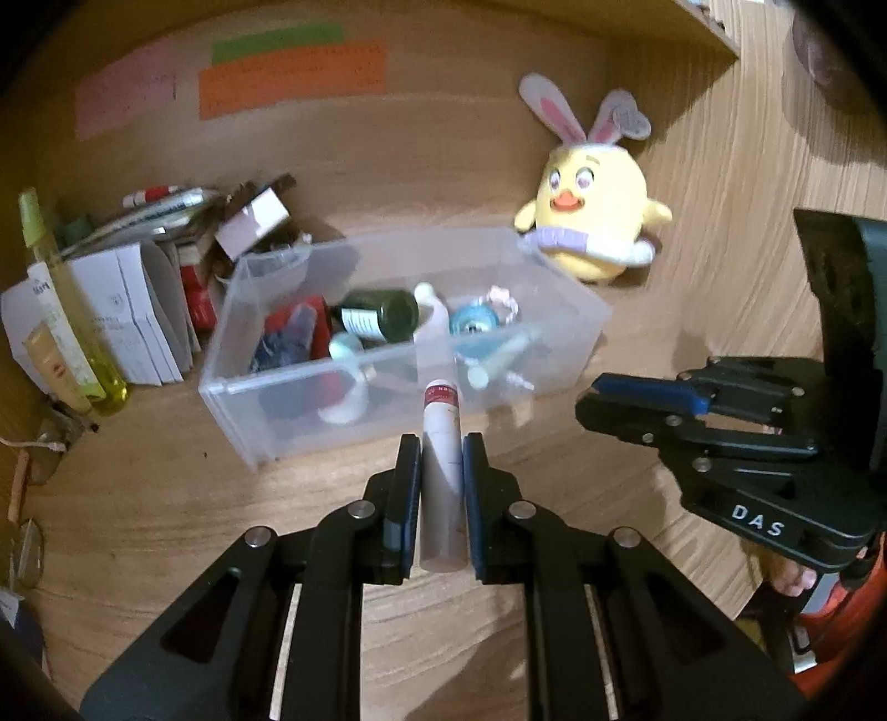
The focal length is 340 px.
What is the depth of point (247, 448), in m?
0.178
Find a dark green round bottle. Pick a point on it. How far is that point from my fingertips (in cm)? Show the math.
Where the fingertips would meet: at (441, 446), depth: about 13.1 cm
Dark green round bottle: at (374, 314), depth: about 24.3 cm
Forward = object depth - fingertip depth = 24.3 - 13.1 = 11.2 cm
Right of the fingertips: about -4.9 cm
Down from the fingertips: about -6.7 cm
Straight-line distance = sqrt(forward^2 + right^2 + down^2) = sqrt(11.2^2 + (-4.9)^2 + (-6.7)^2) = 13.9 cm
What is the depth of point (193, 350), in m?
0.266
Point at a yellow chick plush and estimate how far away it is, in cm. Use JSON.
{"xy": [589, 211], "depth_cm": 32.5}
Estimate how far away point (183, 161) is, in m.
0.242
